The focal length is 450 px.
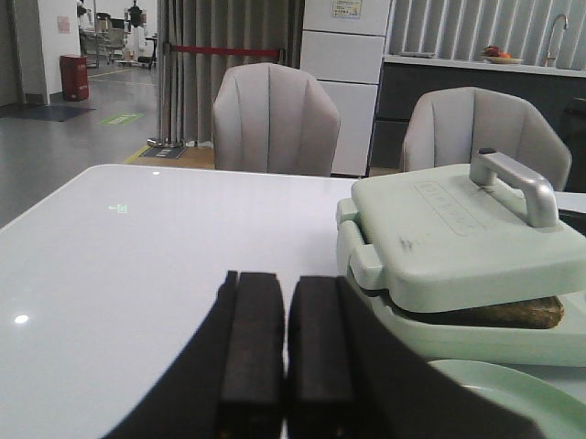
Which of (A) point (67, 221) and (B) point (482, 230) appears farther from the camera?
(A) point (67, 221)

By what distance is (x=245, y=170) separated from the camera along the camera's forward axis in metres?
1.737

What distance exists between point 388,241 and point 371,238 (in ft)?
0.122

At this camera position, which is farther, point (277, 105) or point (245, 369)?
point (277, 105)

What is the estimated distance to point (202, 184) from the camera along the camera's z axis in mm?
825

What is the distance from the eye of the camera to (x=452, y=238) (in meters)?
0.395

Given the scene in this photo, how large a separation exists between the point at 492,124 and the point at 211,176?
0.935 metres

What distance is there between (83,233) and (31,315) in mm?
181

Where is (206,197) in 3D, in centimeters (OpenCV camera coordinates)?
(-14.9, -0.4, 76.5)

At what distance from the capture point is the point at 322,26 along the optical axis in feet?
10.238

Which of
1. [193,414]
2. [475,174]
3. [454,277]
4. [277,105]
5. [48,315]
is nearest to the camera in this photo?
[193,414]

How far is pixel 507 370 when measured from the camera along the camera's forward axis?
1.208 ft

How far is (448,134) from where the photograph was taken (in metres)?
1.375

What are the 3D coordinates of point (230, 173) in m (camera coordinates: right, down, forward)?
(-0.127, -0.052, 0.899)

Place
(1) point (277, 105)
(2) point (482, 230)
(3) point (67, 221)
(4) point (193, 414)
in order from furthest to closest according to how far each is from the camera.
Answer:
(1) point (277, 105) > (3) point (67, 221) > (2) point (482, 230) > (4) point (193, 414)

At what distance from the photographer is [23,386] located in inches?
13.55

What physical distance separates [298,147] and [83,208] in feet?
3.818

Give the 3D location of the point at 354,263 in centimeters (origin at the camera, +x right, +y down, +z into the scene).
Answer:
(5.6, 6.0, 41.5)

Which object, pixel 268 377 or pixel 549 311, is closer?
pixel 268 377

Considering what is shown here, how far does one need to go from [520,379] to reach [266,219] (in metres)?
0.409

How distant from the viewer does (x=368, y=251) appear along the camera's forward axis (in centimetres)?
41.7

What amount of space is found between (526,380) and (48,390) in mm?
373

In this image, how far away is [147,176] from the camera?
84.5 cm
